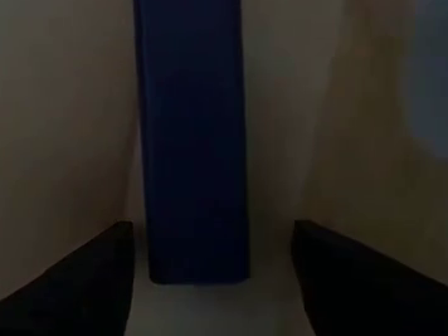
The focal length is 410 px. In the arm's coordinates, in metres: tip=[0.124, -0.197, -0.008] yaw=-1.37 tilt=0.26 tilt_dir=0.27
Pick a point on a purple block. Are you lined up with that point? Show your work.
Purple block: pixel (189, 112)
Spot straight below the gripper: (214, 237)
Error right in the image: about -0.007 m
Error up in the image: about 0.032 m
Image right, in the arm's axes = (cos(yaw), sin(yaw)) = (cos(-1.37), sin(-1.37)) = (0.199, -0.980)
Image up, in the arm's axes = (-sin(yaw), cos(yaw)) = (0.980, 0.199)
Move = error right * image right + error up * image up = -0.007 * (0.199, -0.980) + 0.032 * (0.980, 0.199) = (0.030, 0.013) m
New position = tip + move = (0.124, -0.197) + (0.030, 0.013) = (0.154, -0.184) m
Length of the move = sqrt(0.030^2 + 0.013^2) = 0.033 m
Lined up (within 0.02 m)? 0.033 >= 0.02, so no
